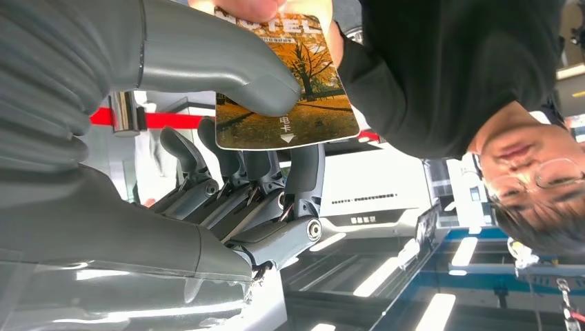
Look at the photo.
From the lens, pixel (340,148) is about 104.6 centimetres away.
